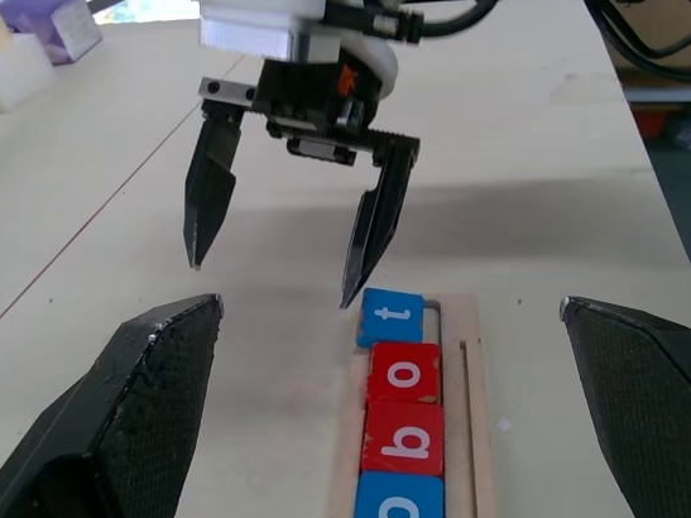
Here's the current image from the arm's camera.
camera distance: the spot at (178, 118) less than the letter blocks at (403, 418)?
no
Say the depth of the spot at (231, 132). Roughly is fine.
approx. 24 cm
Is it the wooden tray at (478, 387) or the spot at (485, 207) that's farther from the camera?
the spot at (485, 207)
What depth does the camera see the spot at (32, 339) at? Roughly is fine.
approx. 26 cm
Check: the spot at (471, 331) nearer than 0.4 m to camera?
yes
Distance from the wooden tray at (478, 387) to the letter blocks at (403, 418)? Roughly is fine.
approx. 4 cm
